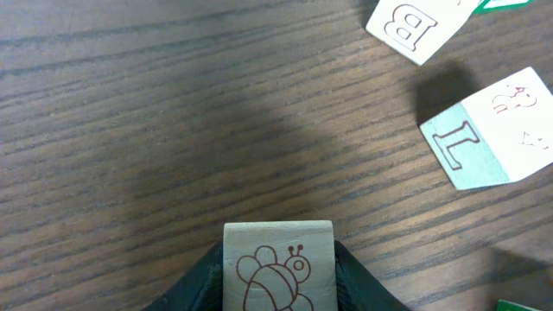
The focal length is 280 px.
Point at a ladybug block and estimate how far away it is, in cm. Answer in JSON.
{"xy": [273, 279], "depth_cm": 7.5}
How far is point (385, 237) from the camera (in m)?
0.11
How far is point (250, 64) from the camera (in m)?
0.12
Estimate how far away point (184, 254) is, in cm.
10.5
